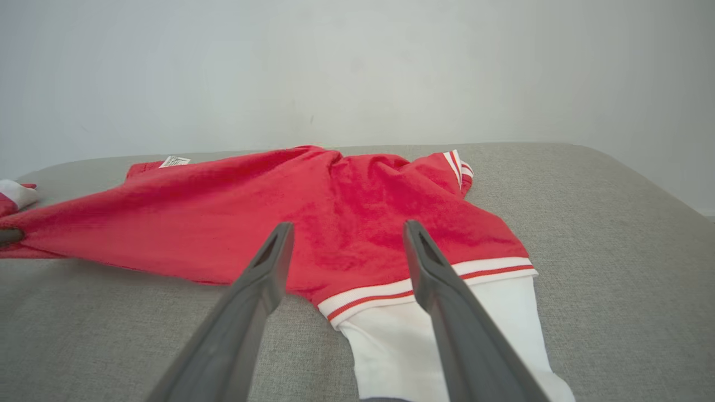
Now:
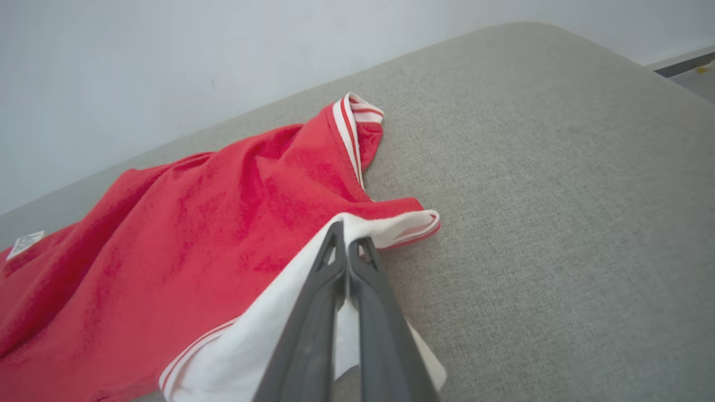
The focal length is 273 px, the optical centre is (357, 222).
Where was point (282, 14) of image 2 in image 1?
[390, 89]
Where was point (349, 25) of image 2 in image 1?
[437, 111]
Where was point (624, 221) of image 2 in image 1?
[663, 291]
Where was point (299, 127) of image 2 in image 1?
[406, 161]
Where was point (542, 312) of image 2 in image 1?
[597, 334]
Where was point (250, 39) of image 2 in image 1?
[359, 98]
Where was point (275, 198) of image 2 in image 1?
[389, 198]
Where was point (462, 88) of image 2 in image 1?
[533, 174]
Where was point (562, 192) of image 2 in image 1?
[615, 260]
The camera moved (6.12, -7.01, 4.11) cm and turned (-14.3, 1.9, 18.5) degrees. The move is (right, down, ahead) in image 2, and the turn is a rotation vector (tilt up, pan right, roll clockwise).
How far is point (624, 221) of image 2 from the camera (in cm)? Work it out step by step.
In image 1: (663, 291)
Lens distortion: too large to triangulate
Depth ≈ 15.5 cm
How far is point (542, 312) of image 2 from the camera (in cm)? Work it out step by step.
In image 1: (597, 334)
Lens distortion: too large to triangulate
Depth ≈ 14.0 cm
